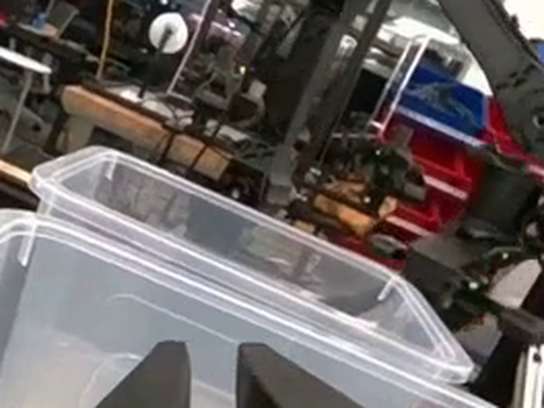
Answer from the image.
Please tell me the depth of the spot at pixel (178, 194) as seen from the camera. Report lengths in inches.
21.0
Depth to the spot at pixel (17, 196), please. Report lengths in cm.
78.6
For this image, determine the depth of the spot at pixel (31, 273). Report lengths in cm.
29.6
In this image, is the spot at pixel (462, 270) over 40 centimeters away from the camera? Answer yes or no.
yes
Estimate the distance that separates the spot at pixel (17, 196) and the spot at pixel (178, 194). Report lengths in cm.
34.7
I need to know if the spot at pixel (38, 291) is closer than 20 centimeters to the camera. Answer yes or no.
no
